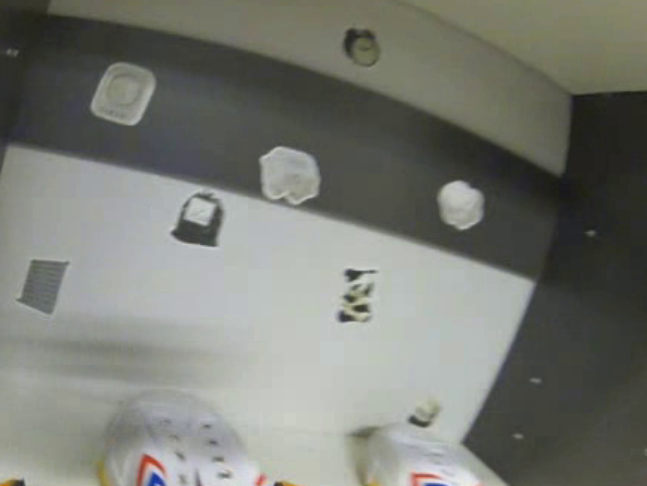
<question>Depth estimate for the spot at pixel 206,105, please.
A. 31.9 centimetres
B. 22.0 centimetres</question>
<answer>A.</answer>
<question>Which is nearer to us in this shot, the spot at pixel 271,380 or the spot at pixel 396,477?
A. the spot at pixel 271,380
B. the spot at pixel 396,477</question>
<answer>B.</answer>
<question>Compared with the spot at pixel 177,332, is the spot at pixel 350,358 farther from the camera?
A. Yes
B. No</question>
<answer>A.</answer>
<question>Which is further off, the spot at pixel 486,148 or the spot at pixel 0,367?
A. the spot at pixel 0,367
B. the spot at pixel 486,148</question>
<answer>B.</answer>
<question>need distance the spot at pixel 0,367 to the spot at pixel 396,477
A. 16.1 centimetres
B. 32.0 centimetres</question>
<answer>B.</answer>
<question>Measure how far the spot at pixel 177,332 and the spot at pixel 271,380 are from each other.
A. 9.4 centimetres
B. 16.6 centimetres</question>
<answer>A.</answer>
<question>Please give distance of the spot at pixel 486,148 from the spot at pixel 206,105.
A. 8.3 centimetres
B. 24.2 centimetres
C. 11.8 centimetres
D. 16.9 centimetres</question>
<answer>B.</answer>
